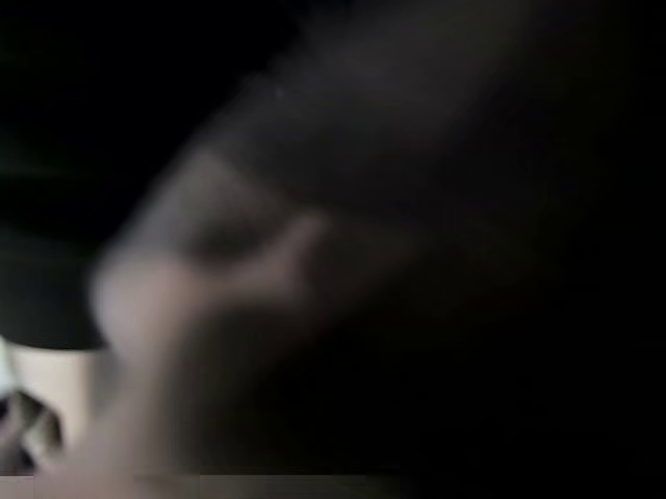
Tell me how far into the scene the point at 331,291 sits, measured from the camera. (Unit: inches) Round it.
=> ~2 in
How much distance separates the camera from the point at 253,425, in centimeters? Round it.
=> ~5 cm
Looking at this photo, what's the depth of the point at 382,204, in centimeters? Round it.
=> ~6 cm
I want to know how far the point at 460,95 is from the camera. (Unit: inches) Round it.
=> ~2 in
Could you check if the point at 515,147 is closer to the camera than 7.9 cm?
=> yep
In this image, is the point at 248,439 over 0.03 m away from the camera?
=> yep
